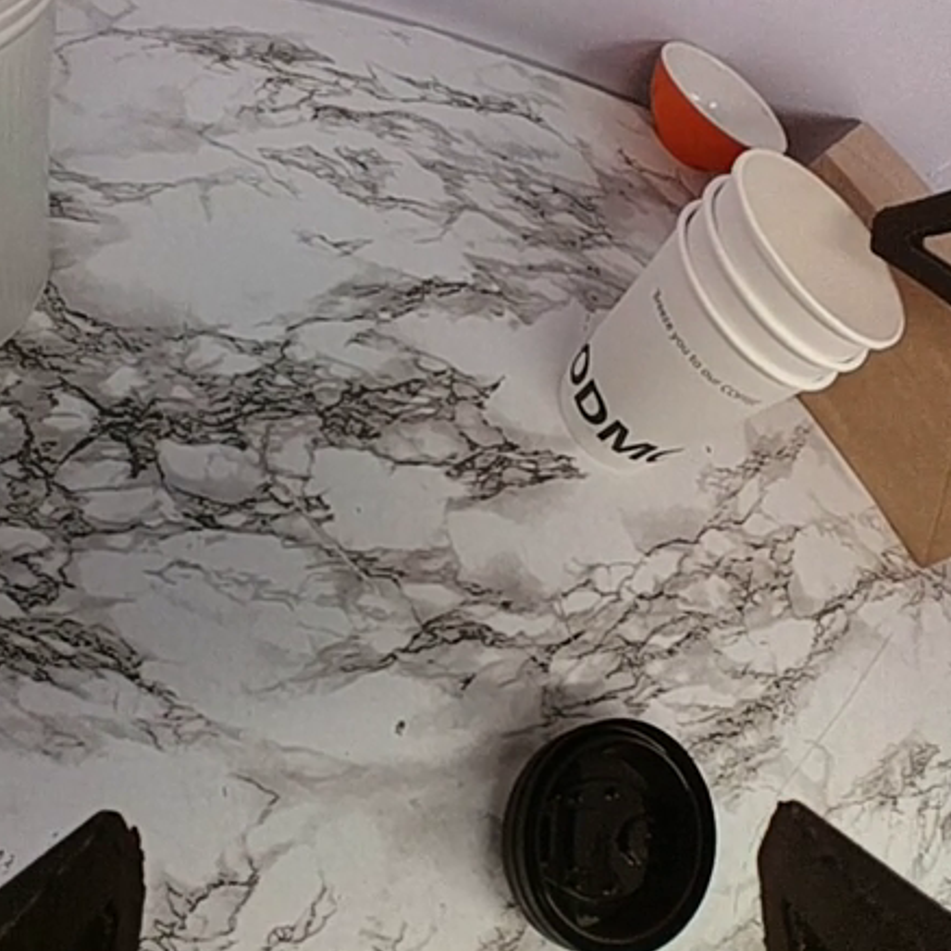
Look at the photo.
Fingertips to the black lid, what's the distance?
17.6 centimetres in a straight line.
How much left-right adjustment before the fingers are lined up with the brown bag at (943, 427)?
30.2 centimetres to the right.
How far does the hand have to reach forward to get level with the brown bag at (943, 427)?
That'd be 29.2 centimetres.
